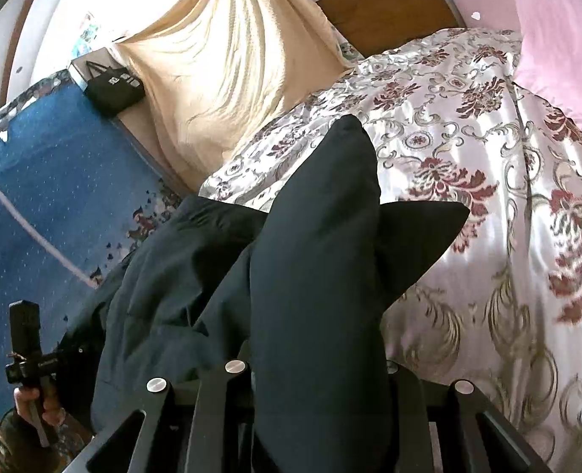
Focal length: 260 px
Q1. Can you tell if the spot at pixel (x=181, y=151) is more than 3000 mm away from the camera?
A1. nope

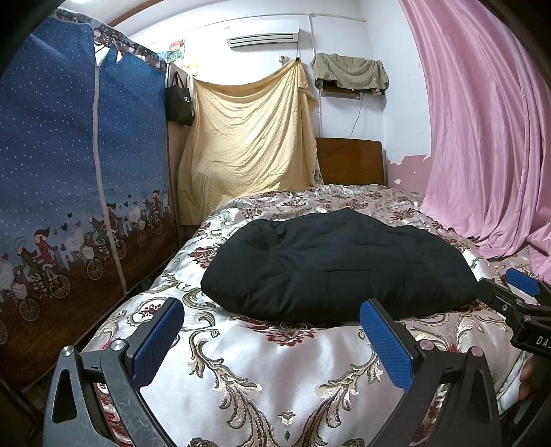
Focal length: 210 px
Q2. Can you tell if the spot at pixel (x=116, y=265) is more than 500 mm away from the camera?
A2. yep

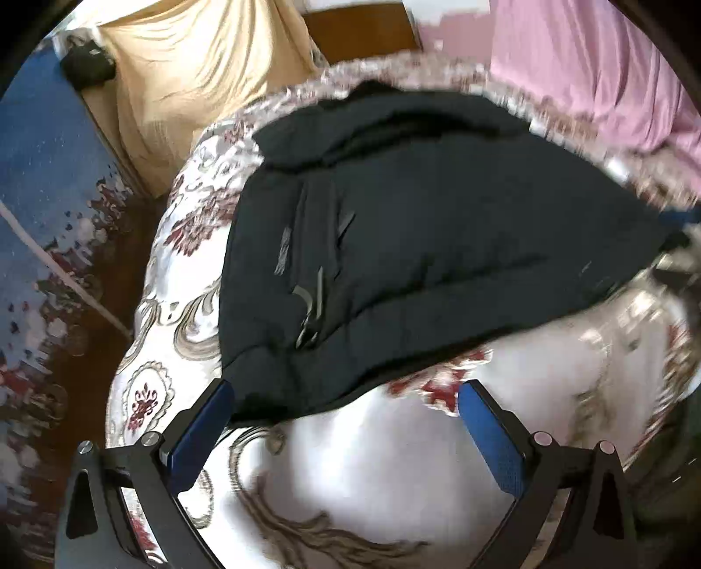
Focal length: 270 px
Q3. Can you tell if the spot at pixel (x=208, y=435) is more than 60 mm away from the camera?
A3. yep

